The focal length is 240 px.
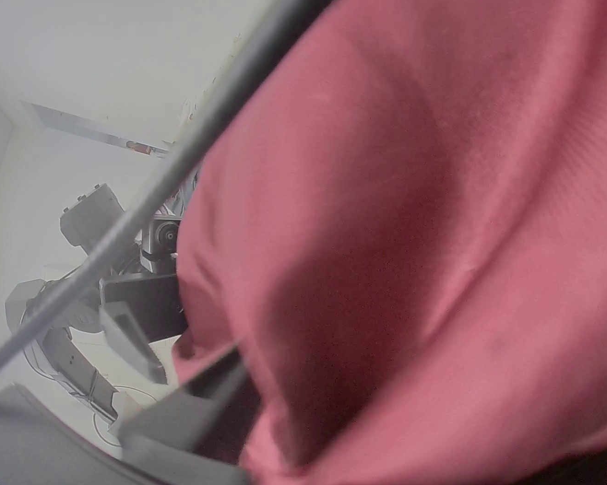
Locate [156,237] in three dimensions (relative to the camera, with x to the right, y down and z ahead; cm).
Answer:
(-11.5, 0.0, 17.7)

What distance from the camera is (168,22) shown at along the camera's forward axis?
80.6 centimetres

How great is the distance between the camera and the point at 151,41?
0.918m

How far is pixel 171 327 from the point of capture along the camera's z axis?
170 mm

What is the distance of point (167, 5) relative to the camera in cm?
70.2

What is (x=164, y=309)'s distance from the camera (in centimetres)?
16.6

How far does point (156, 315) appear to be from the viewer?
0.162 meters

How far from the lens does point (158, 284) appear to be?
0.539 ft

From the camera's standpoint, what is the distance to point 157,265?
6.95 inches

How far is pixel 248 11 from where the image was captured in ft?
2.472
